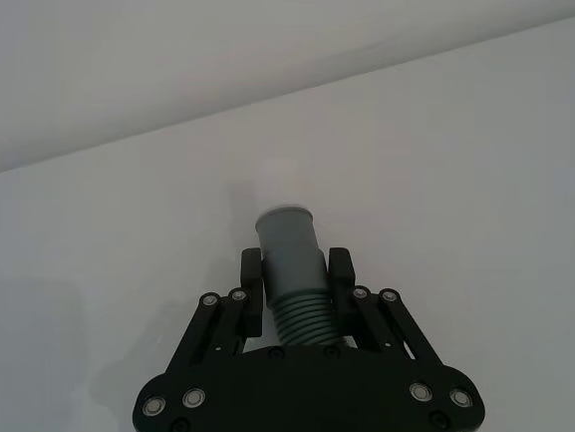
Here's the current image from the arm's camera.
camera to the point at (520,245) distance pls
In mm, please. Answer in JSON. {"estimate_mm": 201}
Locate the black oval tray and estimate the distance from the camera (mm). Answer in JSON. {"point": null, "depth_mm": null}
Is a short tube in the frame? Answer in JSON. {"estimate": true}
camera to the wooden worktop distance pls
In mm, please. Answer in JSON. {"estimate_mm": null}
